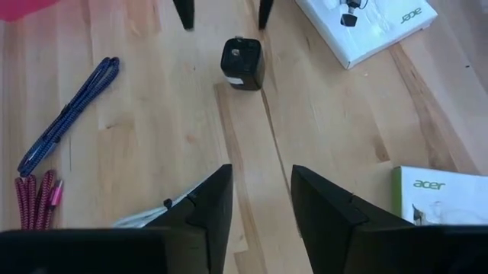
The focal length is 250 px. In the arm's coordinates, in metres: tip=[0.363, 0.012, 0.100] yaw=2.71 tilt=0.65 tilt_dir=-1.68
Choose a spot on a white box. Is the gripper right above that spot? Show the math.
White box: pixel (390, 18)
Going straight down, the gripper lands at: (284, 188)
Offset right in the picture ≈ 0.097 m
Offset up in the picture ≈ 0.143 m
Picture right, in the arm's axes = (cos(yaw), sin(yaw)) = (cos(2.71), sin(2.71)) = (-0.908, 0.418)
Picture up, in the arm's axes = (-sin(yaw), cos(yaw)) = (-0.418, -0.908)
Move = offset right × picture right + offset up × picture up = 0.097 × (-0.908, 0.418) + 0.143 × (-0.418, -0.908) = (-0.148, -0.089) m
Goal = tip + move = (0.363, 0.012) + (-0.148, -0.089) = (0.215, -0.077) m
Distance to move = √((-0.148)² + (-0.089)²) = 0.173 m
Lined up (within 0.02 m)? 0.173 ≥ 0.02, so no
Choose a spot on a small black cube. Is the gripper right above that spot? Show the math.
Small black cube: pixel (242, 58)
Going straight down, the gripper lands at: (284, 188)
Offset right in the picture ≈ -0.028 m
Offset up in the picture ≈ 0.103 m
Picture right, in the arm's axes = (cos(yaw), sin(yaw)) = (cos(2.71), sin(2.71)) = (-0.908, 0.418)
Picture up, in the arm's axes = (-sin(yaw), cos(yaw)) = (-0.418, -0.908)
Move = offset right × picture right + offset up × picture up = -0.028 × (-0.908, 0.418) + 0.103 × (-0.418, -0.908) = (-0.018, -0.105) m
Goal = tip + move = (0.363, 0.012) + (-0.018, -0.105) = (0.345, -0.093) m
Distance to move = √((-0.018)² + (-0.105)²) = 0.107 m
Lined up (within 0.02 m)? 0.107 ≥ 0.02, so no
